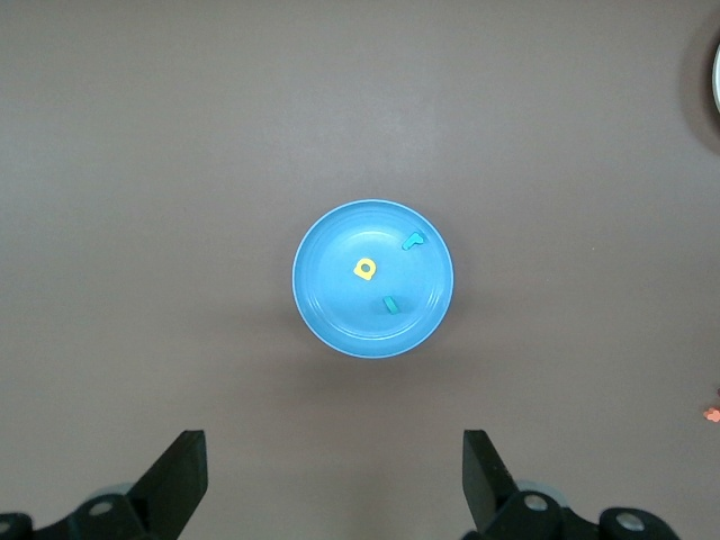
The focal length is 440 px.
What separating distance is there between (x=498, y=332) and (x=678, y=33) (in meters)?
0.413

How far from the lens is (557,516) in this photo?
0.100 meters

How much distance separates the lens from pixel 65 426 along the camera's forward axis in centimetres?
59.7

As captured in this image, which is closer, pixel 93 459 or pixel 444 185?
pixel 444 185

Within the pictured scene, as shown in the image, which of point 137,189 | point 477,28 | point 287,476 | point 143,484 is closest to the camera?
point 143,484

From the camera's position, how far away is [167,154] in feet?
1.777

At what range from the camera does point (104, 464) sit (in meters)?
0.603

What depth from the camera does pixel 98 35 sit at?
52.3 centimetres

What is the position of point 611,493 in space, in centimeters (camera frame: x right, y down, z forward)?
(34.1, 30.0, 59.4)

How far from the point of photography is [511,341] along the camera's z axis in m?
0.567

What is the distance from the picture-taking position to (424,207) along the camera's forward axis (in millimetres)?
545

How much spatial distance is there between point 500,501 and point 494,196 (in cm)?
47.4

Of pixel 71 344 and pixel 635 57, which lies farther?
pixel 71 344

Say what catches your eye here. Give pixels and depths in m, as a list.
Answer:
- blue plate (332, 299): 0.554 m

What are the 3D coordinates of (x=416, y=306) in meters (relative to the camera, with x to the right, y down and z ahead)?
(0.068, 0.040, 0.554)

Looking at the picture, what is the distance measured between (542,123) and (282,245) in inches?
13.95

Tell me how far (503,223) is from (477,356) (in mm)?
175

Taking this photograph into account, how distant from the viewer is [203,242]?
1.826ft
